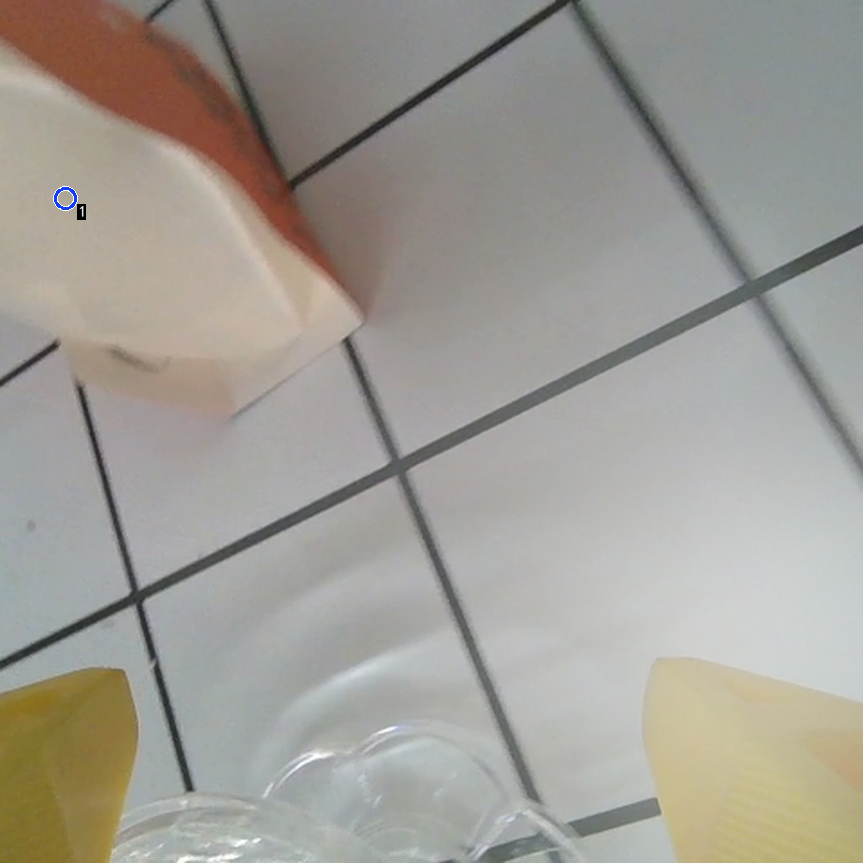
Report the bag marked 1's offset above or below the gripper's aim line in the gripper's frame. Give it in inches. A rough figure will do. up: 2 inches
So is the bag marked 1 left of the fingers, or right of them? left
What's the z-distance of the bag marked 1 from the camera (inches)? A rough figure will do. 6 inches
